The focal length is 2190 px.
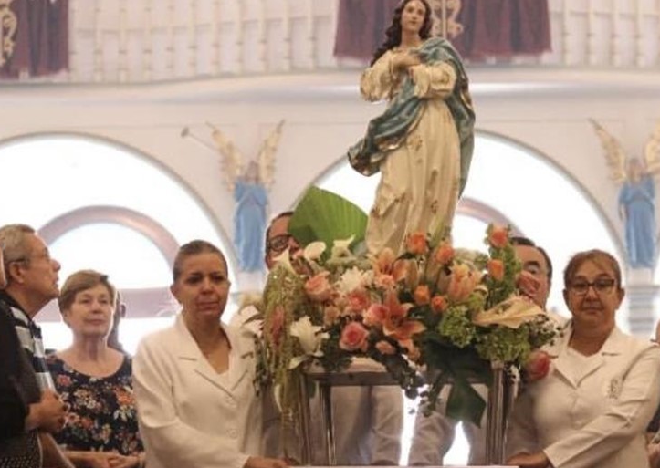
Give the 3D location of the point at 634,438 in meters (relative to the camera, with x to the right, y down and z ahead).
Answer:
(1.06, 0.71, 7.61)

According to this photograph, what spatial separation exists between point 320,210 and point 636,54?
45.4 ft

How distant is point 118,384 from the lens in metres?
8.41

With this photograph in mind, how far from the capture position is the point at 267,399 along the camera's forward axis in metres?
7.67

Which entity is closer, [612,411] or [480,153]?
[612,411]

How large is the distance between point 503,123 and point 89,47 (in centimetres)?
422

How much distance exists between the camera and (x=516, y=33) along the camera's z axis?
69.4ft

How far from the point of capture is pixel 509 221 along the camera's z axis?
23103 mm

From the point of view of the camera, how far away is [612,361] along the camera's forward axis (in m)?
7.63

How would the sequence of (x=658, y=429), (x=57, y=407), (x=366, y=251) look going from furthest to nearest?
(x=658, y=429)
(x=366, y=251)
(x=57, y=407)

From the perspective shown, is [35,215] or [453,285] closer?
[453,285]

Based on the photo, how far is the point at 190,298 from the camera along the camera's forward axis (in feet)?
24.5

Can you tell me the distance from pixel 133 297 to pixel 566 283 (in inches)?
645

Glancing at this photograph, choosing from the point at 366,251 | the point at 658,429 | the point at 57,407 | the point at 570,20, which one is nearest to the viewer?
the point at 57,407

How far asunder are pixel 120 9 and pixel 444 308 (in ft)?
49.8

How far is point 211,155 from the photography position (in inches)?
873

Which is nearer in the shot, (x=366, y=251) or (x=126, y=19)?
(x=366, y=251)

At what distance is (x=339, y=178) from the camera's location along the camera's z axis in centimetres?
2230

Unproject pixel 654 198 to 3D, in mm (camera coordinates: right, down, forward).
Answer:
(3248, -354, 21836)

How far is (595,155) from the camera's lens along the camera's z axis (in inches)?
866

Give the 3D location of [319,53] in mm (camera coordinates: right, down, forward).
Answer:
(-99, -1769, 21467)

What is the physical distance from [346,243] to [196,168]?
14.6m

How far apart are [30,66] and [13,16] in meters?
0.51
